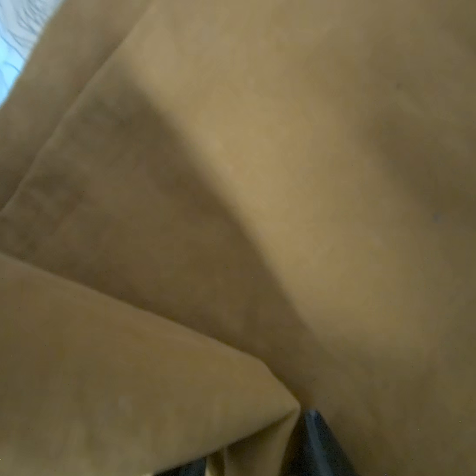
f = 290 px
The approach-axis offset between the TCP and the cloth at pixel (264, 208) is 1.2 in.
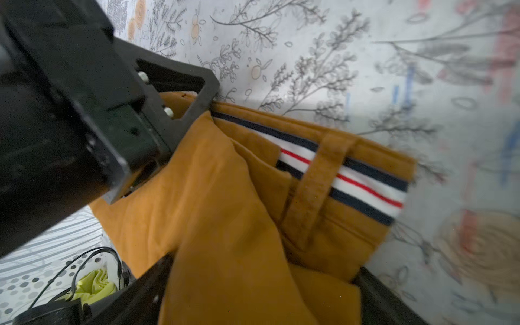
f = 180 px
The approach-axis offset between the TCP and the cloth at pixel (266, 183) is 0.8 in.
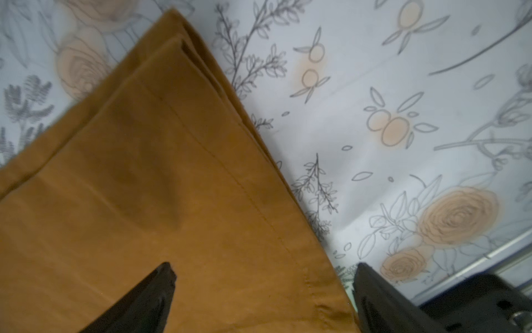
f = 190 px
The approach-axis offset between the TCP and the cloth at pixel (150, 181) is 0.9 in.
